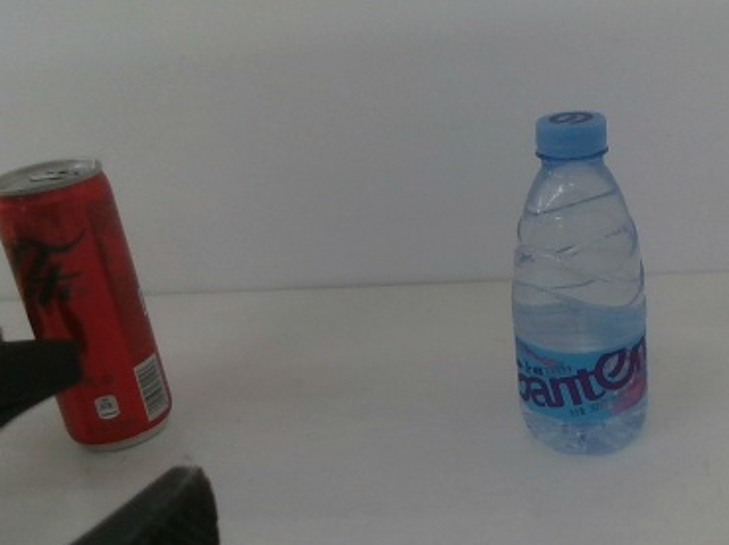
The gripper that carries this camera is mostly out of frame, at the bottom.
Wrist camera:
Measured from the fingertips, the can @ <81, 307> is 37.4 centimetres away.
